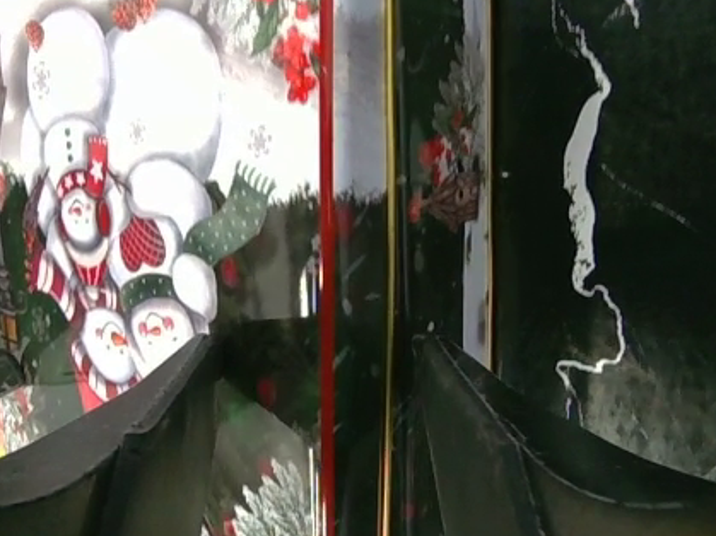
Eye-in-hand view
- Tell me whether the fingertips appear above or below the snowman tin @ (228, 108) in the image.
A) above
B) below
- B
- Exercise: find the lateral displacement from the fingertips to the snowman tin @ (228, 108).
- Left: 1.9 centimeters.
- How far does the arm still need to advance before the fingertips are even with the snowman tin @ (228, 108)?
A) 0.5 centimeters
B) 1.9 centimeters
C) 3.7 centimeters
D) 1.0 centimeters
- C
